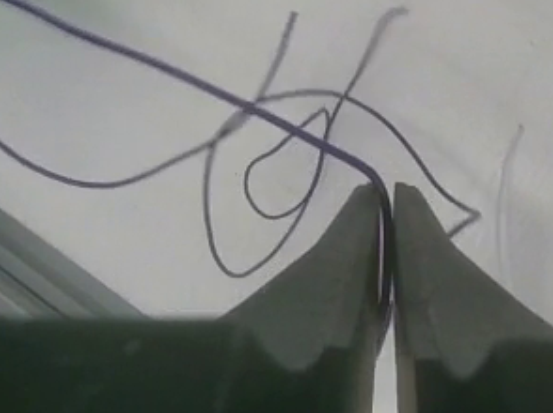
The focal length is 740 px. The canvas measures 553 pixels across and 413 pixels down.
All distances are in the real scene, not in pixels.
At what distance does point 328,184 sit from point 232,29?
107 mm

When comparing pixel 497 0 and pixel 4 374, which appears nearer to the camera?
pixel 4 374

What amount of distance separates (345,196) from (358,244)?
0.280m

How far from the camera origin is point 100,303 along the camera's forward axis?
0.439m

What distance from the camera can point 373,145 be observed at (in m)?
0.382

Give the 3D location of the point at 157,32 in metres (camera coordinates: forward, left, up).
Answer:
(0.432, 0.069, 0.103)

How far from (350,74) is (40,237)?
0.208 metres

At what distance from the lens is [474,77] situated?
1.195 ft

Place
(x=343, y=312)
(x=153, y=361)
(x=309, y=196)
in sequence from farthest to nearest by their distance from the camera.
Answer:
(x=309, y=196), (x=343, y=312), (x=153, y=361)

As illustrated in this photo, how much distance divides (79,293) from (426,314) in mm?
384

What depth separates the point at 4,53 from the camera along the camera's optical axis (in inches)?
18.48

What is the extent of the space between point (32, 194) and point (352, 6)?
220 mm

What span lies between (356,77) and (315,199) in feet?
0.227

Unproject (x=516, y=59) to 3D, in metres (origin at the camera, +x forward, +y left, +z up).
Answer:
(0.357, -0.124, 0.076)

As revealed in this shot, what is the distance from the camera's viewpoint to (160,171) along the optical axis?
42.6cm

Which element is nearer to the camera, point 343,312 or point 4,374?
point 4,374

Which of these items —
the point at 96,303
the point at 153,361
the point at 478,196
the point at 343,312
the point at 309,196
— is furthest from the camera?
the point at 96,303

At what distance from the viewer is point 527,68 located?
35.5 cm

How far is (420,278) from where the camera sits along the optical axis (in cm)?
9.5

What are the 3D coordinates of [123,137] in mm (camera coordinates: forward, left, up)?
(436, 87, 41)

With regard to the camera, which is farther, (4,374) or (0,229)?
(0,229)

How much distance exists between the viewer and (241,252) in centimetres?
40.7

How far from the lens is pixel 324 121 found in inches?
15.45
